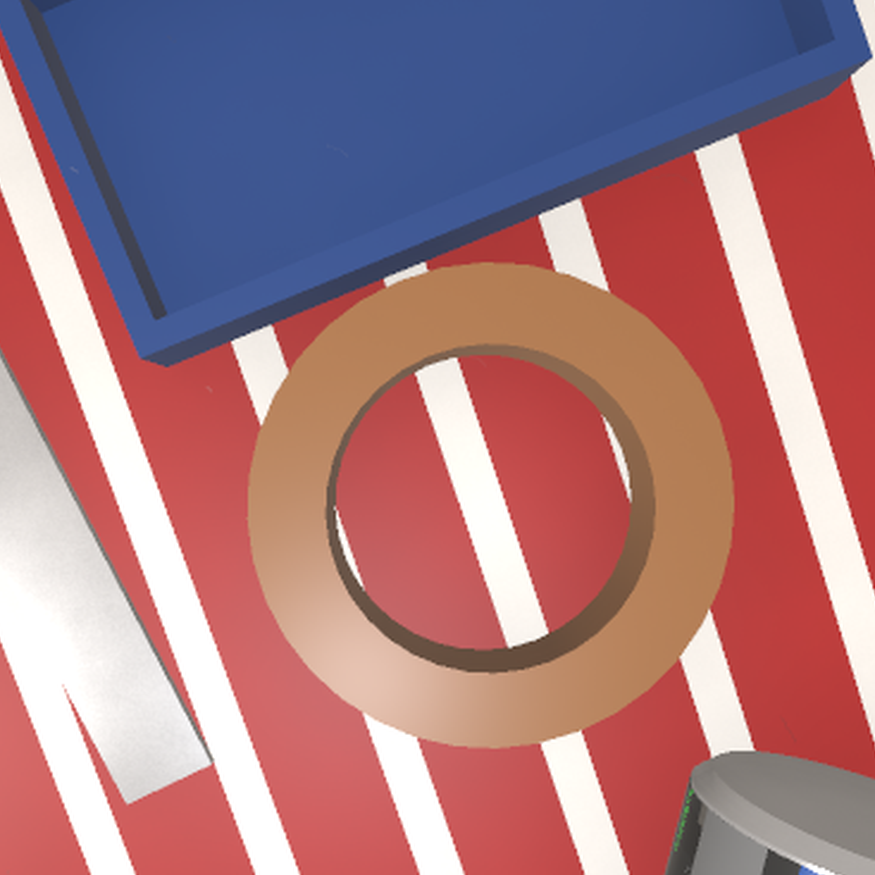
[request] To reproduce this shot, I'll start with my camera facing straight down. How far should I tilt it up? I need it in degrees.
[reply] around 1 degree
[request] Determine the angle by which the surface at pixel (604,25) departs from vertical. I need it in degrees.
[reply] around 90 degrees
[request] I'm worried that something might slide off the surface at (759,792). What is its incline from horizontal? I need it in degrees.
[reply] around 90 degrees
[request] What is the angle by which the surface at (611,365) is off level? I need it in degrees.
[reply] around 0 degrees
